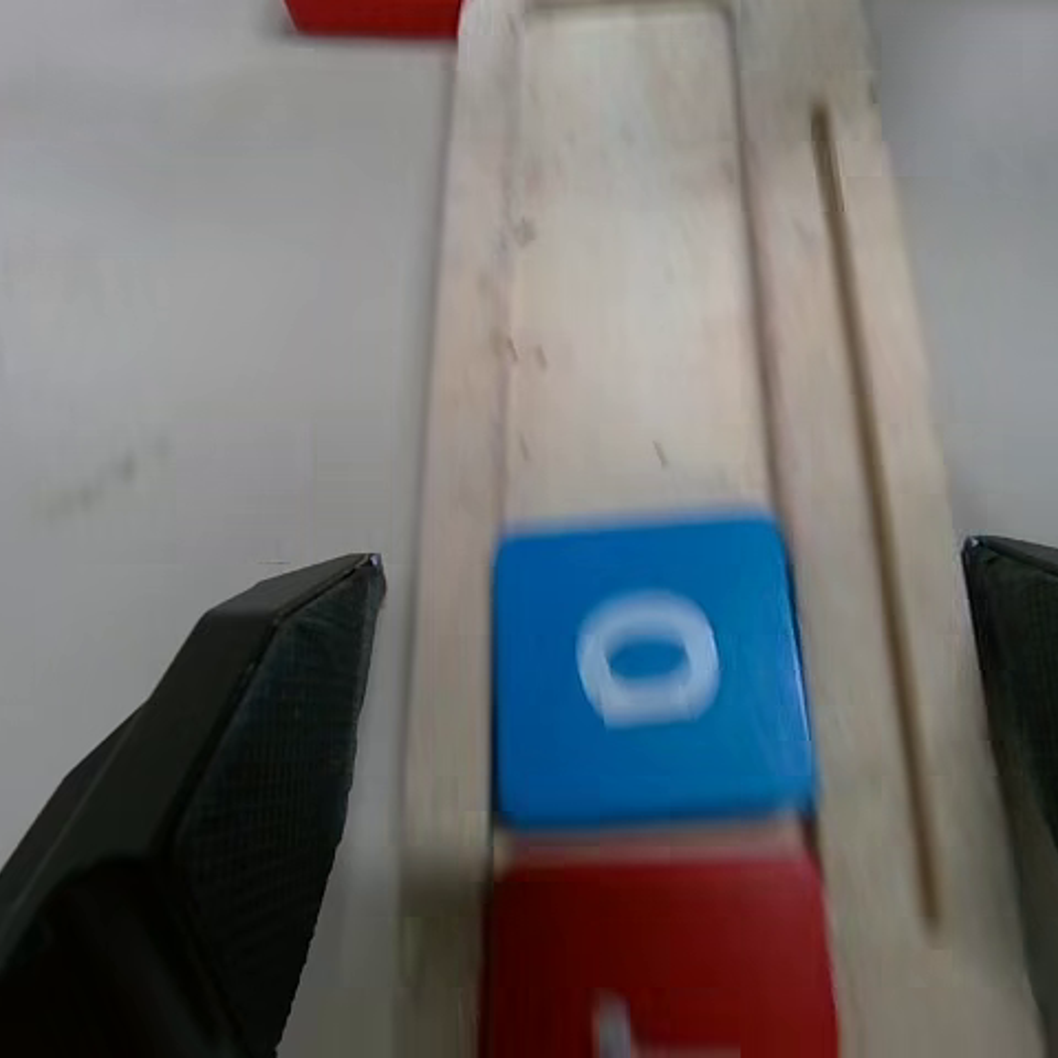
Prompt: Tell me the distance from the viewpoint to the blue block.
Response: Approx. 8.8 centimeters

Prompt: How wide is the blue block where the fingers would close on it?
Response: Approx. 3.1 centimeters

